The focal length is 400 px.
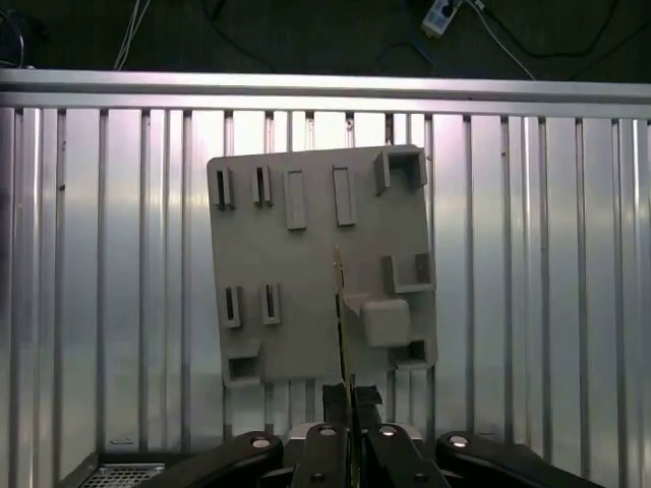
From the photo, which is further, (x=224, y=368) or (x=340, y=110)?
(x=340, y=110)

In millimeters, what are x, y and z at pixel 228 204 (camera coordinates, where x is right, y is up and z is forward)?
(-88, 40, 366)

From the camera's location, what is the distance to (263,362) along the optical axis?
37.9cm

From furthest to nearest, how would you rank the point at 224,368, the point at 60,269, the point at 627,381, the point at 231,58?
1. the point at 231,58
2. the point at 627,381
3. the point at 60,269
4. the point at 224,368

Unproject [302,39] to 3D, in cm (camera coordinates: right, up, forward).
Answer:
(-7.1, 65.5, 124.6)

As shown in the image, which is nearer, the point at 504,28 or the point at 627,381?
the point at 627,381

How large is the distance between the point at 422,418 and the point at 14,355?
395mm

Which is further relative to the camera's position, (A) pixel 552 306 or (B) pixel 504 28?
(B) pixel 504 28

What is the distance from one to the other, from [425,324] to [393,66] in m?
1.089

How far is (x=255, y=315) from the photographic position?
38.0cm

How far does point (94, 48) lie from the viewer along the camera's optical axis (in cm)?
122.4

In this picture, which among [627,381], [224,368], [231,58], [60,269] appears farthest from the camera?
[231,58]

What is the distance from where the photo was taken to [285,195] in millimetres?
376

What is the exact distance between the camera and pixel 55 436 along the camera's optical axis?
375 mm

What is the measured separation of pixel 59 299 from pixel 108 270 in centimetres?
5.4

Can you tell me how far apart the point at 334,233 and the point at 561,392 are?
0.281m

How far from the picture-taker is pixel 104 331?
0.381 meters

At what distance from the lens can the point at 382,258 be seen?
38.9 cm

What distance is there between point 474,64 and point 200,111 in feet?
3.812

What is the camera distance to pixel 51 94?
15.12 inches

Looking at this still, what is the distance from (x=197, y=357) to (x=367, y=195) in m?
0.226

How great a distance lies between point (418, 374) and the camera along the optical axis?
39.5 centimetres

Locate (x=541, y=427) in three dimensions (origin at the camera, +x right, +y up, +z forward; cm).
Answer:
(21.7, -17.9, 40.0)
